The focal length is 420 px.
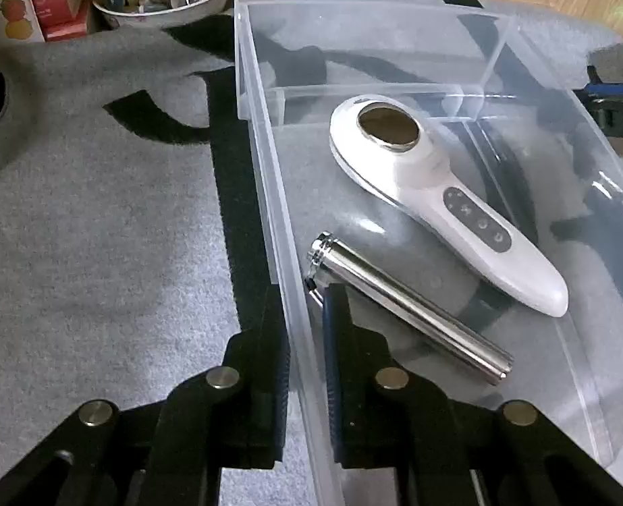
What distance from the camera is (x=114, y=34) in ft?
0.703

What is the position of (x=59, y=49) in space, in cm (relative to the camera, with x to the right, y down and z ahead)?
(-15.8, -12.1, 20.0)

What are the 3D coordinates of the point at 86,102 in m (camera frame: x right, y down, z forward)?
(-0.138, -0.087, 0.213)

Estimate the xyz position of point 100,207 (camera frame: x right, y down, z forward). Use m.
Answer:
(-0.106, -0.020, 0.189)

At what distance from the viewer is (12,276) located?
0.165 meters

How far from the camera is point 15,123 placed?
0.600ft

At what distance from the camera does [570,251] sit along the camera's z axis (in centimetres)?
21.4

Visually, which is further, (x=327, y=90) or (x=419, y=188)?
(x=327, y=90)

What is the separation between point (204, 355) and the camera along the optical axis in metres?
0.166

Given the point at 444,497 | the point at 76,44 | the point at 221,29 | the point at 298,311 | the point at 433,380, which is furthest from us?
the point at 221,29

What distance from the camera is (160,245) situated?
185 mm

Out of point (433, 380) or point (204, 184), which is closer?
point (433, 380)

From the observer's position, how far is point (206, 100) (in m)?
0.232

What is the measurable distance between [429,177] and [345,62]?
80 mm

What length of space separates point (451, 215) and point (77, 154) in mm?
199

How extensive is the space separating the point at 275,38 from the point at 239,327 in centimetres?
13.8

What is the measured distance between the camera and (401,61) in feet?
0.700

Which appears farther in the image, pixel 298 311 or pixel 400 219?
pixel 400 219

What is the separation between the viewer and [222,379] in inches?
3.14

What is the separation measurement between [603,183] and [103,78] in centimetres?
29.3

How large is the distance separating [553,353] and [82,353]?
8.77 inches

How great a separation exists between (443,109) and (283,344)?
210 mm

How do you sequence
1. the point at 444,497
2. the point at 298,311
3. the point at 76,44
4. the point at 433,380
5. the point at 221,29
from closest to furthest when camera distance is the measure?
the point at 444,497
the point at 298,311
the point at 433,380
the point at 76,44
the point at 221,29
